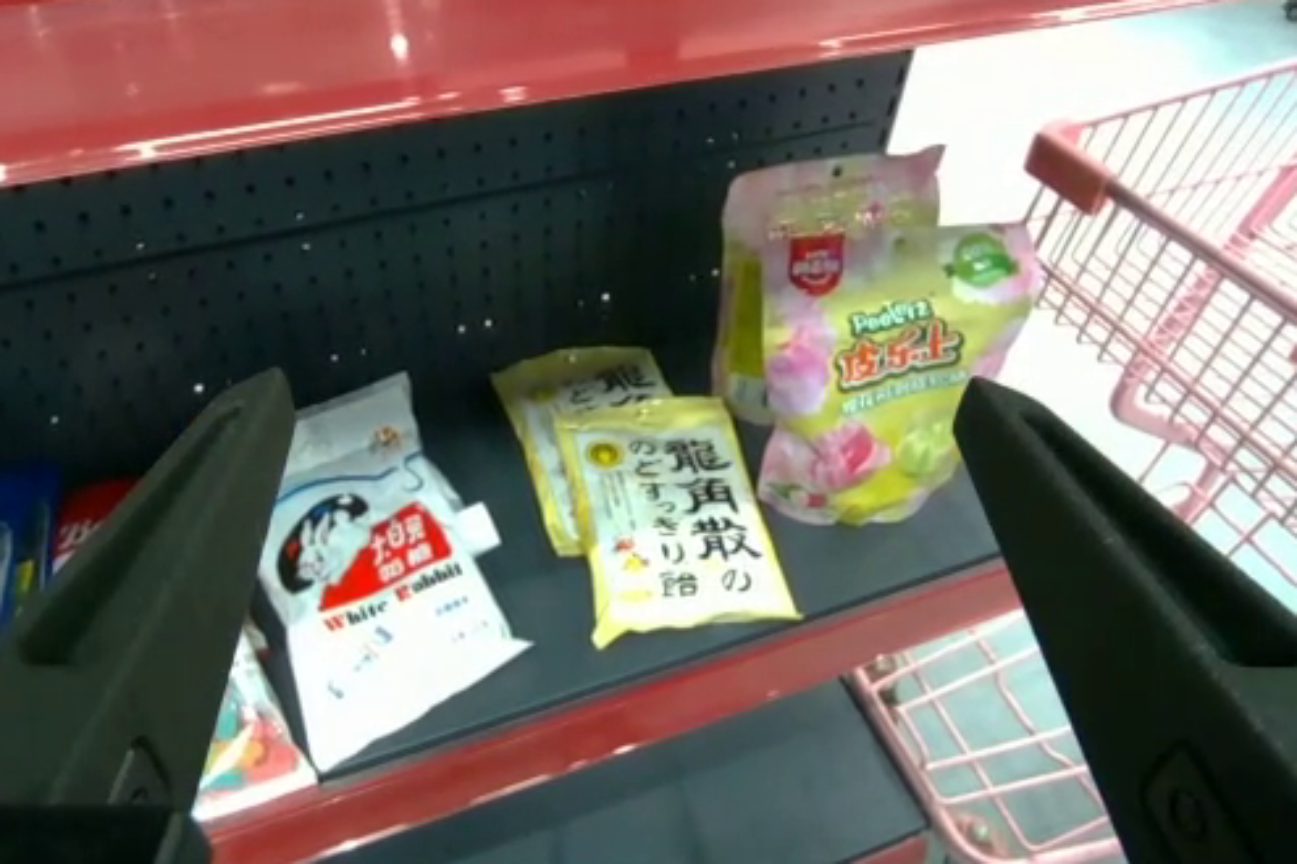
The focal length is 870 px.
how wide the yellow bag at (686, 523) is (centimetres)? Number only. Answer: 12.4
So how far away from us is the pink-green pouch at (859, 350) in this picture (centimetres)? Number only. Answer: 52.9
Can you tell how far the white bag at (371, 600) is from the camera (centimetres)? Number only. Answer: 51.8
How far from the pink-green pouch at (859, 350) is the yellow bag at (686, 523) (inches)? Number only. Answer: 6.1
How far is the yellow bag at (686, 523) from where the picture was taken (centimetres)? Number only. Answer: 57.3
